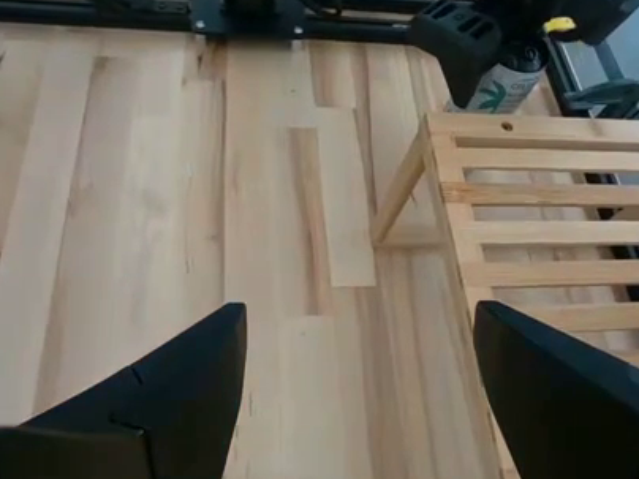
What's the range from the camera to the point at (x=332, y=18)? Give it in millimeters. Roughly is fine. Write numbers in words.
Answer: five hundred ninety-one millimetres
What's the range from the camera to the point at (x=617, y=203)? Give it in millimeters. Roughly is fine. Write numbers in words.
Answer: three hundred twenty-seven millimetres
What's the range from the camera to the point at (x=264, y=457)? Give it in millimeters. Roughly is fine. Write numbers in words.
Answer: three hundred eighty-four millimetres
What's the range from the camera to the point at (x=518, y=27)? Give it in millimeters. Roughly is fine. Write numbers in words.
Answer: three hundred fifty-five millimetres
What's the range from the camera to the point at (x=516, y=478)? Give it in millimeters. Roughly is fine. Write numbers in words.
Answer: two hundred forty-one millimetres
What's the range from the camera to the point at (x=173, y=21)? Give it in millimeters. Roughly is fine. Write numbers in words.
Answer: five hundred fifty-seven millimetres
